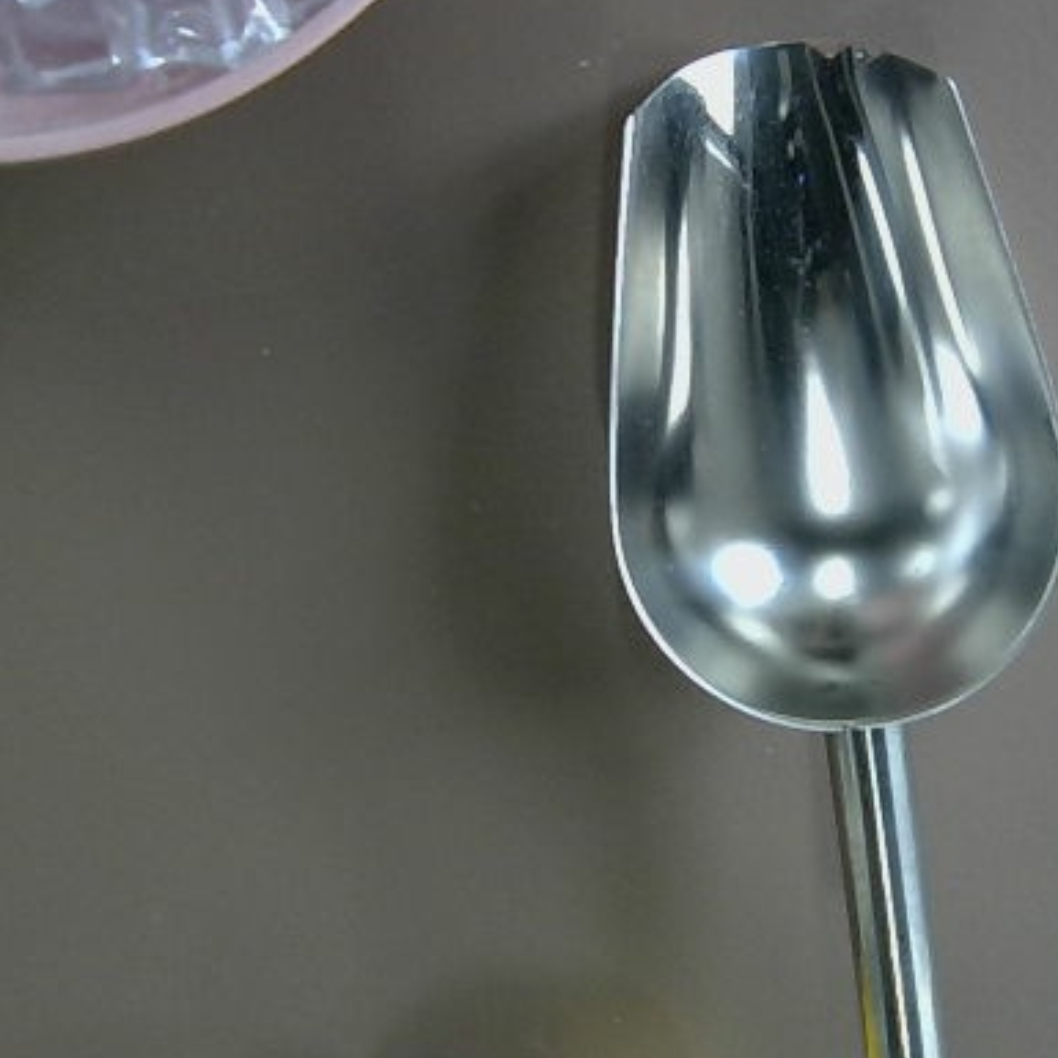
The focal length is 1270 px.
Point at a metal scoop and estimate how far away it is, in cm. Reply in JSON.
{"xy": [836, 452], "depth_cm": 28.4}
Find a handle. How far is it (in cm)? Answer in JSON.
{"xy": [867, 759], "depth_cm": 27.7}
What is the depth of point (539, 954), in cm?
34.4
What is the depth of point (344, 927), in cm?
34.0
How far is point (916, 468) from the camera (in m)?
0.283
